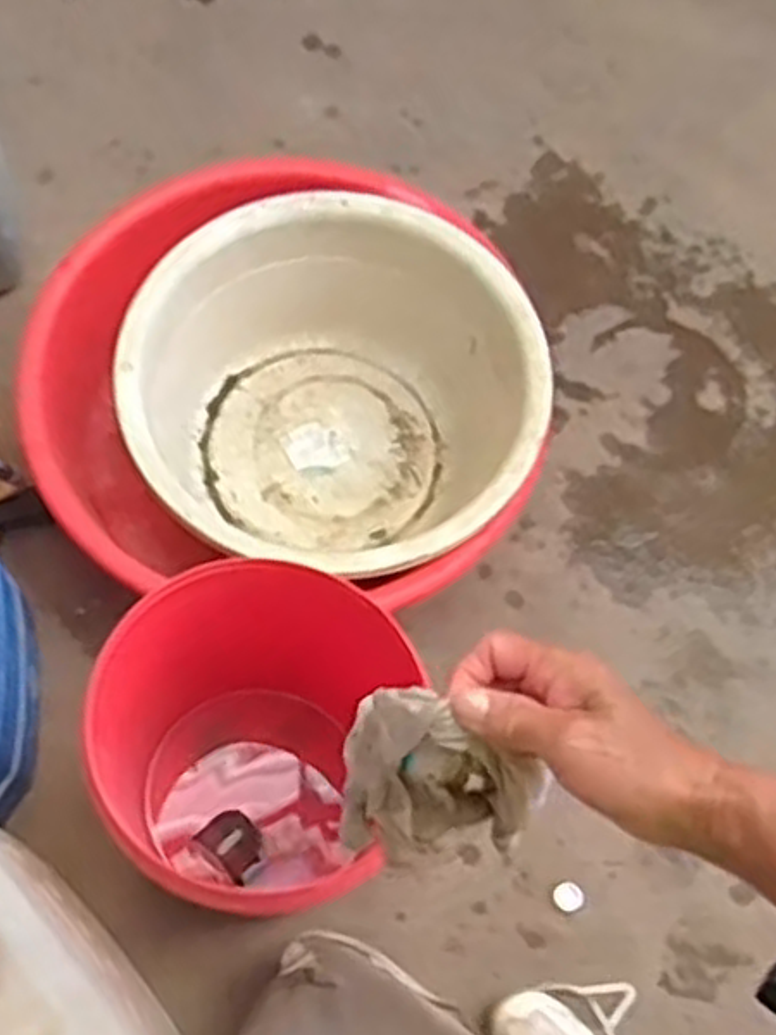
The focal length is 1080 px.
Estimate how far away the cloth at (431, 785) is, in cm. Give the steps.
Edge pixels: (345, 777), (547, 777)
True size: about 10.1 cm
Size in the image = 547 - 345 = 202 px
Distance = focal length * true size / size in the image = 1080 * 10.1 / 202 = 54.0 cm
